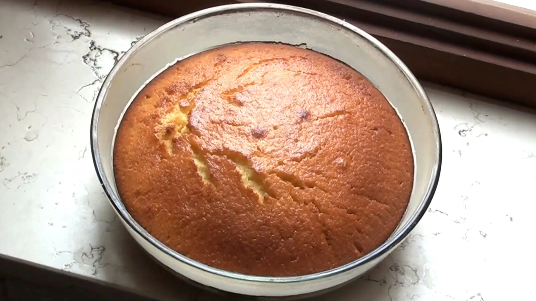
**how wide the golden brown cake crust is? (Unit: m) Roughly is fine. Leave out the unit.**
0.20

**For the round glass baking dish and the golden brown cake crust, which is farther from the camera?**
round glass baking dish

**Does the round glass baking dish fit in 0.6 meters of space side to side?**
Yes

